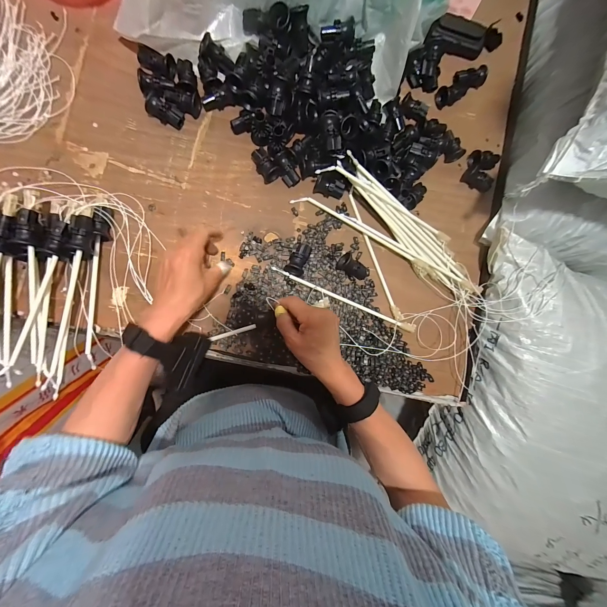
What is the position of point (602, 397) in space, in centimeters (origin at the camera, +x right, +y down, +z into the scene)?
(44.7, 14.0, 40.4)

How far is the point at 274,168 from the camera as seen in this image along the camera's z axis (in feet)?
1.342

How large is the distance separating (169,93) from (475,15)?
21.37 inches

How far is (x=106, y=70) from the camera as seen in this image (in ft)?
1.298

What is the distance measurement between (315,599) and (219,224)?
41.4 cm

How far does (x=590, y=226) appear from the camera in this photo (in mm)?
463

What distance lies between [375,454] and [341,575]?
0.179 m

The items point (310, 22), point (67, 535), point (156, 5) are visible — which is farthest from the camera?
point (310, 22)

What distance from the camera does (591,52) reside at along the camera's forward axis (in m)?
0.448

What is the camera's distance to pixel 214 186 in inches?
16.43

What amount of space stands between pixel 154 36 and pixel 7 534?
561 mm

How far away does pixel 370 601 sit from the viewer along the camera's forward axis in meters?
0.165

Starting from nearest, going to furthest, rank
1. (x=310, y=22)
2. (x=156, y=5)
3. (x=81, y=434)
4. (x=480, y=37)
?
1. (x=81, y=434)
2. (x=156, y=5)
3. (x=310, y=22)
4. (x=480, y=37)

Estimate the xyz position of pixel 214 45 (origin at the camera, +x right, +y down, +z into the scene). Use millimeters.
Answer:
(-127, -369, 386)

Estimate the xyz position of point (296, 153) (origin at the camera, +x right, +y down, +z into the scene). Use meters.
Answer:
(-0.011, -0.231, 0.415)

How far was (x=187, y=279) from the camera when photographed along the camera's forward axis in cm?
32.3

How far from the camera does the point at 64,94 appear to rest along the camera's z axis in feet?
1.258

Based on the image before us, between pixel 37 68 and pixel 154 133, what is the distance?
0.165 metres

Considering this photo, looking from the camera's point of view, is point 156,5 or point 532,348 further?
point 532,348

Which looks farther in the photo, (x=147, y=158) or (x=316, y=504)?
(x=147, y=158)

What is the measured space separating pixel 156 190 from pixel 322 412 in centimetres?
40.5

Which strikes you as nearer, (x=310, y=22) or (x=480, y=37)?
(x=310, y=22)

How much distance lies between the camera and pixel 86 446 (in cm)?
25.4
